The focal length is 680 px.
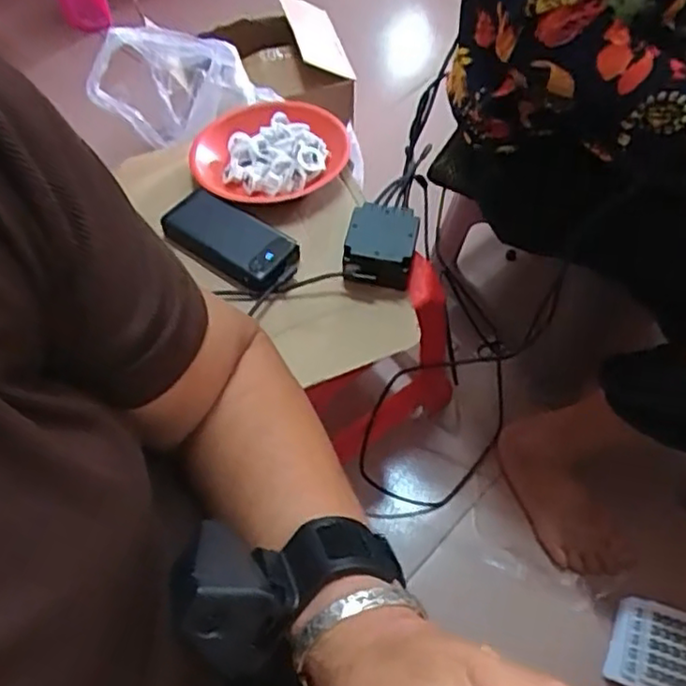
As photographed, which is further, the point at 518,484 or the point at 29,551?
the point at 518,484

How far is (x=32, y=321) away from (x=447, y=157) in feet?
1.960

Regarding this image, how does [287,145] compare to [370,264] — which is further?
[287,145]

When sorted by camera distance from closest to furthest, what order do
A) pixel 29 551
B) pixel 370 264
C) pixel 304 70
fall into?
pixel 29 551, pixel 370 264, pixel 304 70

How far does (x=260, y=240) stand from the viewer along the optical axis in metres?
0.745

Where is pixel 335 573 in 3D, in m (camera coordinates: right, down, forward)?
(-0.003, 0.088, 0.258)

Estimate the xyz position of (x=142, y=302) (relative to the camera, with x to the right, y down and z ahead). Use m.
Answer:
(-0.083, -0.017, 0.279)

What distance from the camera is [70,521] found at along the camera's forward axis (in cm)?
23.2

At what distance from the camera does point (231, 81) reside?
2.893ft

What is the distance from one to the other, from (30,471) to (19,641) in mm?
53

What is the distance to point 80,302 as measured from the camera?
0.249 meters

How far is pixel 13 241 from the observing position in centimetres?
22.0

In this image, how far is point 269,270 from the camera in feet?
2.395

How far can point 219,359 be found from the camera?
1.129ft

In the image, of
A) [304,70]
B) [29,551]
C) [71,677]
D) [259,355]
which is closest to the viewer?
[29,551]

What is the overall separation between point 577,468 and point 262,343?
1.912ft

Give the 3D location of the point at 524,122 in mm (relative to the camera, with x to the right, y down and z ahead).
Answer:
(168, -205, 627)

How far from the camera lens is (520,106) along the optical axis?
2.017ft

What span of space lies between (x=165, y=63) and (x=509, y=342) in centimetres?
59.4

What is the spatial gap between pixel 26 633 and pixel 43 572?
0.062 feet

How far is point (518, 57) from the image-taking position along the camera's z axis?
539 mm

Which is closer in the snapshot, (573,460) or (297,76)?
(573,460)

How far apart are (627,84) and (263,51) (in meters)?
0.681
